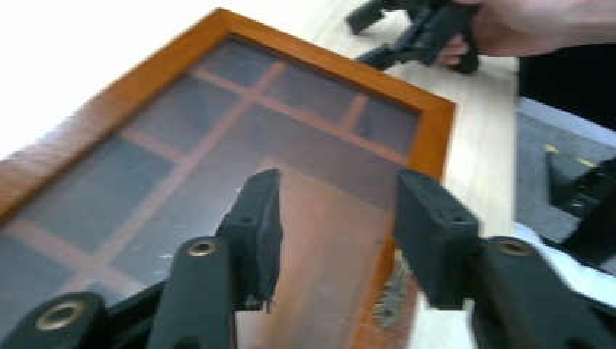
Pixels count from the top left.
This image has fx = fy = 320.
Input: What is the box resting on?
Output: A pale wooden table
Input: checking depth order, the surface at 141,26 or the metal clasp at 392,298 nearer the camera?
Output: the metal clasp at 392,298
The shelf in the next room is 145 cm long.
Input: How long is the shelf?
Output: 145 cm
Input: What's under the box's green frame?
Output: The frame is brown wood; compartments are under it.
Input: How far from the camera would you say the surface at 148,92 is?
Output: 0.187 m
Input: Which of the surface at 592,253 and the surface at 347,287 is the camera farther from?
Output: the surface at 592,253
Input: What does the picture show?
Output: Black gripper fingers are over a wooden box with a clear lid and divided compartments, with a hand and another black device nearby.
